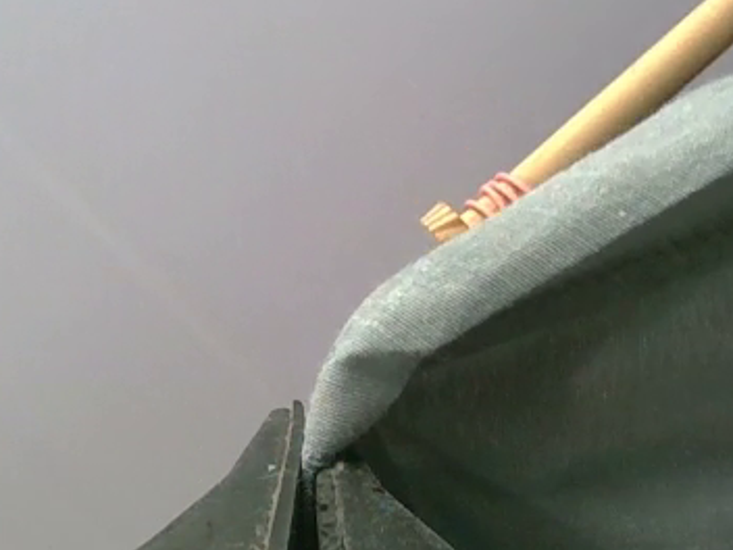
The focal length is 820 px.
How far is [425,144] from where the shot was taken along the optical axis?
69.4 cm

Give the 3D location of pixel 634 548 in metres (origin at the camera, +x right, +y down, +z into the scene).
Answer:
(0.053, 0.055, 0.163)

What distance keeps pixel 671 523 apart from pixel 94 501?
0.627 m

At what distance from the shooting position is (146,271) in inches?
26.36

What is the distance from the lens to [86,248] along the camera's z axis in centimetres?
65.7

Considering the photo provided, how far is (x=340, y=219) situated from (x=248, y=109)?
0.385ft

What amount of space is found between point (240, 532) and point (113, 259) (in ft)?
2.003

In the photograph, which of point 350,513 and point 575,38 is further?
point 575,38

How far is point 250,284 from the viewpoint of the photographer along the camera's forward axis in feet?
2.258

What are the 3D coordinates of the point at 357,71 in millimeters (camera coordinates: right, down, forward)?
(-8, -164, 673)

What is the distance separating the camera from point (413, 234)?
2.317ft

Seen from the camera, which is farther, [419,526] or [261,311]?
[261,311]

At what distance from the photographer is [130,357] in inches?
26.76

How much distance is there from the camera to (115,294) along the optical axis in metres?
0.668

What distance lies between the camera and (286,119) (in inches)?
26.35

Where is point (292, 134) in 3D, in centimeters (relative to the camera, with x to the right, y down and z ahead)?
(-6.1, -11.4, 67.2)

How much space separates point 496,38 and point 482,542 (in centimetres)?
59.7

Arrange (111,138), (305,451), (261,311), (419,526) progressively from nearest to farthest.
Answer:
(419,526) < (305,451) < (111,138) < (261,311)

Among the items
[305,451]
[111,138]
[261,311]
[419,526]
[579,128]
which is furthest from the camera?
[261,311]

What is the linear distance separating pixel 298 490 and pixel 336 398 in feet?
0.046

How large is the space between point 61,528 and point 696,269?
0.670 m

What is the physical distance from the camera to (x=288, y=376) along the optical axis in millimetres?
709

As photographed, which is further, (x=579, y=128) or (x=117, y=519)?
(x=117, y=519)
